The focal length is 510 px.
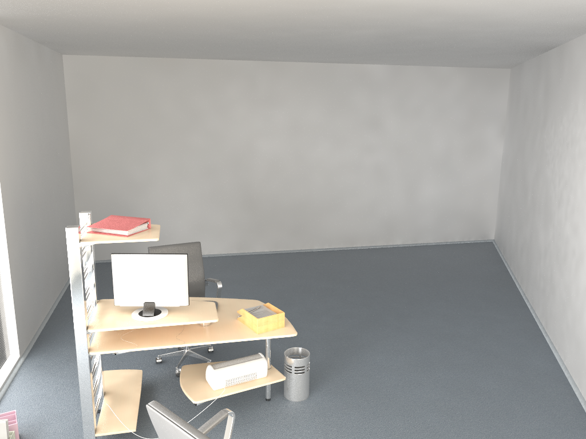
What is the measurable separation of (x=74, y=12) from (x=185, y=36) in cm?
139

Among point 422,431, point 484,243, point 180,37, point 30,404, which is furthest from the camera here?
point 484,243

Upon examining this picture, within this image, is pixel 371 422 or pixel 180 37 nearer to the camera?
pixel 371 422

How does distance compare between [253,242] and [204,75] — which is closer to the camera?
[204,75]

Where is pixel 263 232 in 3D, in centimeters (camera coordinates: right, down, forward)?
(-47, 22, 815)

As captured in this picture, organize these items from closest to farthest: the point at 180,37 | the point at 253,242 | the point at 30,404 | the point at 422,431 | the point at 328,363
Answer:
1. the point at 422,431
2. the point at 30,404
3. the point at 328,363
4. the point at 180,37
5. the point at 253,242

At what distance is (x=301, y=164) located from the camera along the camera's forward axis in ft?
26.4

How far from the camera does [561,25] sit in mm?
4208

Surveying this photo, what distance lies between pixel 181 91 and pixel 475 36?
4.23 metres

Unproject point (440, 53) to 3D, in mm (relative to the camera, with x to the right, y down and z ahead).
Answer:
(1851, -2080, 6350)

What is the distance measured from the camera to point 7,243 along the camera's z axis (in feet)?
14.5

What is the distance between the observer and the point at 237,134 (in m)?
7.73

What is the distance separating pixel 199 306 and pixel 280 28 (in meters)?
2.56

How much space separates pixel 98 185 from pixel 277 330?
4.84 m

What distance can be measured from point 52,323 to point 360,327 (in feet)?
10.9

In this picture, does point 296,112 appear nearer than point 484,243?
Yes

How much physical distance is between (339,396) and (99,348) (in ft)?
6.31

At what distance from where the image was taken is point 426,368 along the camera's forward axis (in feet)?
15.1

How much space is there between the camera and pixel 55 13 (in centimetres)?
390

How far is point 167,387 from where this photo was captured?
425 cm

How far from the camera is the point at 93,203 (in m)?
7.47

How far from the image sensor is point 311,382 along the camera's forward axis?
14.3 ft

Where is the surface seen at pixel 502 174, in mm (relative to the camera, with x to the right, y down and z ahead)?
(3590, -771, 8711)
